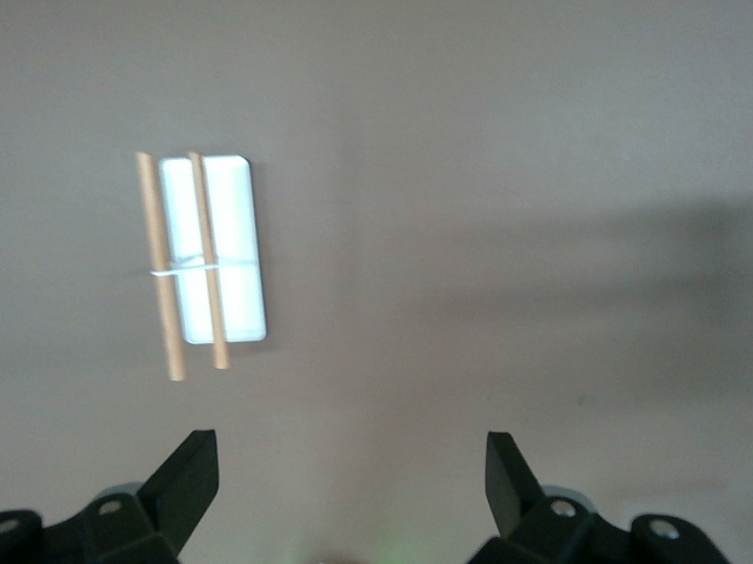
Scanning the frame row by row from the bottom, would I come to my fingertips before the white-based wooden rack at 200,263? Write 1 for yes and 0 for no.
1.
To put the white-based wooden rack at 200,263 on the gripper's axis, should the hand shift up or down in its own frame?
It's up.
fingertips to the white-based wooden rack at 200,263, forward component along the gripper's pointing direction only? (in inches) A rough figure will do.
Looks like 14in.
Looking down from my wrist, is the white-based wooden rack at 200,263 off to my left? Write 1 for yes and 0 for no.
1
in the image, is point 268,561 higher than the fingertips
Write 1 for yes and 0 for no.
0.
